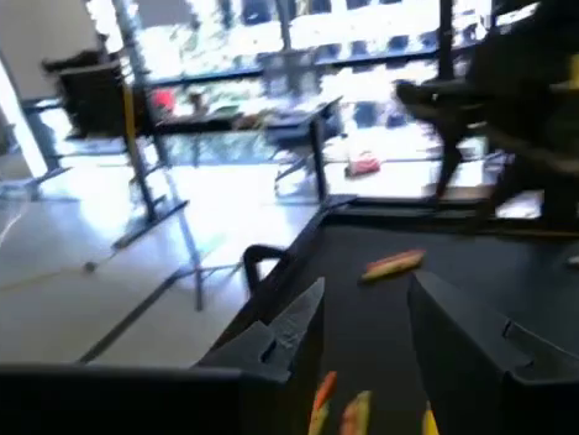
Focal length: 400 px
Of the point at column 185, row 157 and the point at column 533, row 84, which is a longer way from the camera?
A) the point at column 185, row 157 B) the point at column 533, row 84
A
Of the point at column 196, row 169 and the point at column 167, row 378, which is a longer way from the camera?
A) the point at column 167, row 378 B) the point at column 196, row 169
B
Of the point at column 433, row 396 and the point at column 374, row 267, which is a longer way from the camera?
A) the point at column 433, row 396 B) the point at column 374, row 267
B
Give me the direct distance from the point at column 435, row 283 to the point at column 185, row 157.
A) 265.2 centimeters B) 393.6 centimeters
B
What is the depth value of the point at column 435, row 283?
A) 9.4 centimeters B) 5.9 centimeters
A
